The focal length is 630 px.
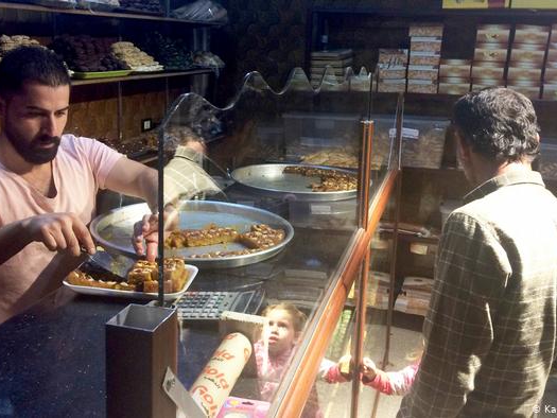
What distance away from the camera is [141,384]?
53 centimetres

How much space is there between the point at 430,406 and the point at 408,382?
322 mm

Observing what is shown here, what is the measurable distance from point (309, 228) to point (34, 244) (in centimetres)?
77

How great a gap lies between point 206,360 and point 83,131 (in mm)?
2813

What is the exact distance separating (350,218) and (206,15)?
110 inches

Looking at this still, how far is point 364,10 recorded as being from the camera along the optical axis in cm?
368

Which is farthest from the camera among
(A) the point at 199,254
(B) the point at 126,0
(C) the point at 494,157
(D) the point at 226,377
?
(B) the point at 126,0

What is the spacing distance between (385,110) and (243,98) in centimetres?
104

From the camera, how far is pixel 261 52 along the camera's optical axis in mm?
4260

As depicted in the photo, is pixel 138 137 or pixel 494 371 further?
pixel 138 137

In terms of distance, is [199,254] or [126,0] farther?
[126,0]

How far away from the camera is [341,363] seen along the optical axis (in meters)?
1.54

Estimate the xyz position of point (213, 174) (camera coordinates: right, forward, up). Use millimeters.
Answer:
(-132, 1283, 70)

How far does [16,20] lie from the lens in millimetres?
2966

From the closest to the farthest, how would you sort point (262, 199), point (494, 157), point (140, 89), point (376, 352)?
point (262, 199), point (494, 157), point (376, 352), point (140, 89)

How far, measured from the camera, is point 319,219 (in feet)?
4.94

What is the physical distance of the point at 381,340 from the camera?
283 centimetres

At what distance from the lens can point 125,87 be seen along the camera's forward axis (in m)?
3.87

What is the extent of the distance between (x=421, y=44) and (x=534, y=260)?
2.23m

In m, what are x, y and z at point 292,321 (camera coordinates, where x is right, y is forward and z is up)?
(0.02, 1.01, -0.18)

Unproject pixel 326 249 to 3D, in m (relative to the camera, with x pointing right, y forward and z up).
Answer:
(0.10, 1.34, -0.09)

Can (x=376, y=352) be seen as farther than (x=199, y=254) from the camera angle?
Yes

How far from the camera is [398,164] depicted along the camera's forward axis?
107 inches
